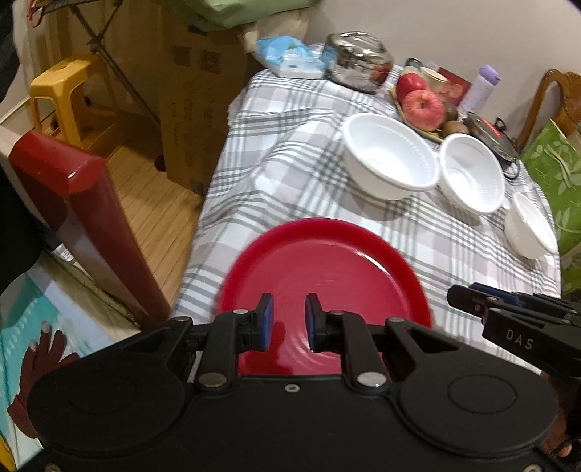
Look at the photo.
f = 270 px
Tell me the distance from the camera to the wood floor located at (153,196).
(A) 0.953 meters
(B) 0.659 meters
A
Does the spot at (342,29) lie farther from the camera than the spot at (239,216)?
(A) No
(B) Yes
B
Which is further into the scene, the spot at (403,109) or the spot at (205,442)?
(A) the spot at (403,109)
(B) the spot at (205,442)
A
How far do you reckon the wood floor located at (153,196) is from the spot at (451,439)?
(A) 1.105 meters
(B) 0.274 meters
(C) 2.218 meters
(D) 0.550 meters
A
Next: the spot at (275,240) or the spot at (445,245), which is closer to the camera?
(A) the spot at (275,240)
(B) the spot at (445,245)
A
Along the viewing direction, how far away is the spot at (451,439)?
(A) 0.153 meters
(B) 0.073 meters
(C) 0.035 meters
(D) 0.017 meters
C
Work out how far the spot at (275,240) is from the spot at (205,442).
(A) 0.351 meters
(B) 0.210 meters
B
